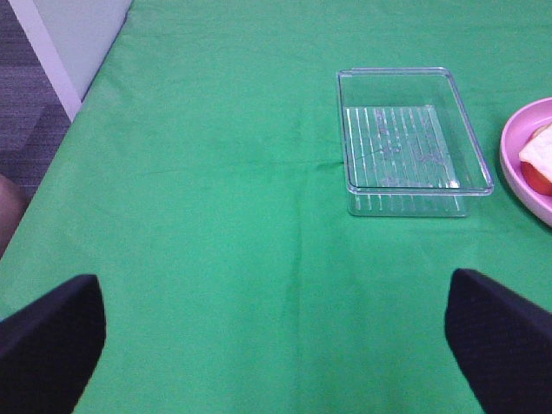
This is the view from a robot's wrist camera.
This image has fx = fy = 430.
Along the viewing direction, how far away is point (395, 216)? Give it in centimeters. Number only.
43.8
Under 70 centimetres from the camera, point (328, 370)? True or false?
true
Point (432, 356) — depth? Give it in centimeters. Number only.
35.6
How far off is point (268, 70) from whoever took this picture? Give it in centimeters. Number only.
59.3
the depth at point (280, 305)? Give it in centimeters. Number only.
38.4
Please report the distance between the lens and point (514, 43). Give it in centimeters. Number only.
61.9
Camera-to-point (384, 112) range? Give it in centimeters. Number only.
53.4
